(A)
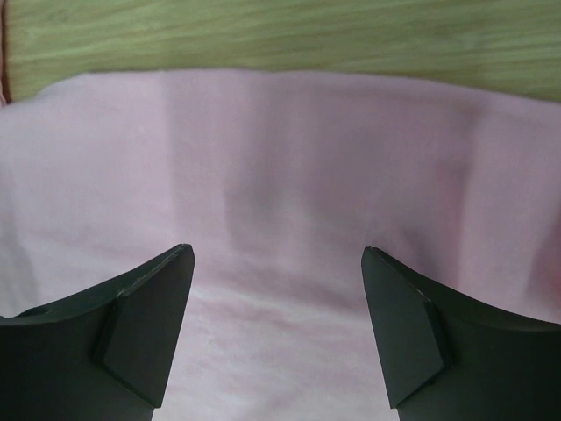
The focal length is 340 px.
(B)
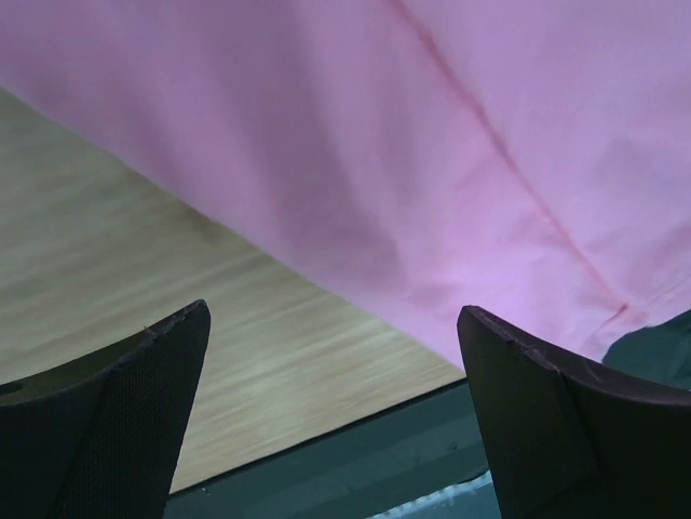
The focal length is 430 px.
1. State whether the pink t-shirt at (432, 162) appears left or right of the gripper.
right
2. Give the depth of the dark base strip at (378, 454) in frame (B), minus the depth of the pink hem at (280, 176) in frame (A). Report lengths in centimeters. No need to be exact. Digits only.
10
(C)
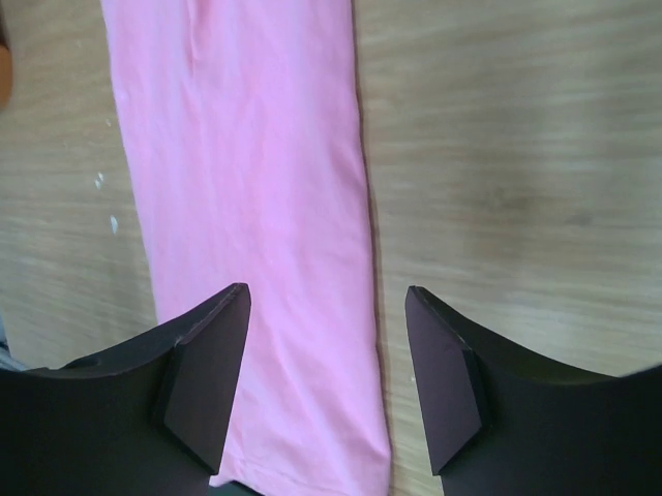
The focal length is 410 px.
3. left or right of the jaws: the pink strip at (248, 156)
left
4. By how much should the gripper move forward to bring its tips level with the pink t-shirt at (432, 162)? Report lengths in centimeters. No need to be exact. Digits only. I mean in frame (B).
5
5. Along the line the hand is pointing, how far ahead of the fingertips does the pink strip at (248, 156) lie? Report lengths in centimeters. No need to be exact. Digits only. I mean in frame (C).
13
